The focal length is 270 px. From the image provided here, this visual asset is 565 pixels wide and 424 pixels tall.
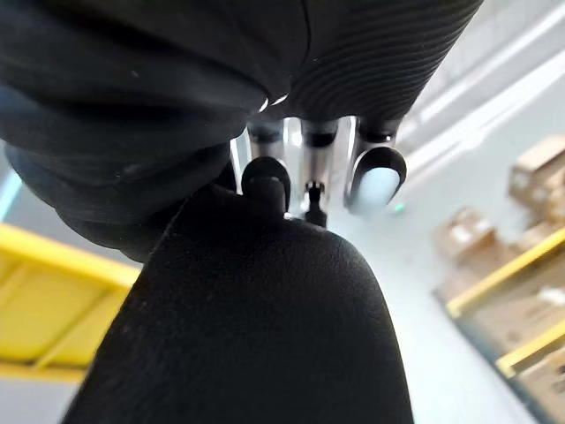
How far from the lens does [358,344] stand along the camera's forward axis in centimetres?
4.9

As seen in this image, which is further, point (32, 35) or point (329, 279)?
point (329, 279)

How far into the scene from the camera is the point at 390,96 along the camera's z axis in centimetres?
8.3

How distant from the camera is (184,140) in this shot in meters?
0.055

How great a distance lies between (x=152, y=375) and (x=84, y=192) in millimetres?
42

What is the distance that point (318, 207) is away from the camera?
0.138 metres

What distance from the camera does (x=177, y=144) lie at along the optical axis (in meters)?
0.055

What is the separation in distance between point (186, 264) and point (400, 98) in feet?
0.269

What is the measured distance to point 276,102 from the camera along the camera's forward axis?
0.074 m

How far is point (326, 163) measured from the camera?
12.8 centimetres

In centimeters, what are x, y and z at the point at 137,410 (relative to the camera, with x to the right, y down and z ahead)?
(-1.8, 2.5, 3.5)

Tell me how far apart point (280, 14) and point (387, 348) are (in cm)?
6.6

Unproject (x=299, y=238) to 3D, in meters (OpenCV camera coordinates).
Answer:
(0.006, 0.003, 0.062)

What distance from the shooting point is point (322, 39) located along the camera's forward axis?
60mm

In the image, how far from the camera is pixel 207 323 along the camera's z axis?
0.044m

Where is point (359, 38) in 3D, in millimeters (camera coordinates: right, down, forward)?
(19, -43, 61)

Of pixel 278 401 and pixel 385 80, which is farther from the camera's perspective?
pixel 385 80

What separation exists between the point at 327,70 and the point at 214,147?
0.120ft

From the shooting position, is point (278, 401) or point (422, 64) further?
point (422, 64)

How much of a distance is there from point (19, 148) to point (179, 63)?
0.121 feet
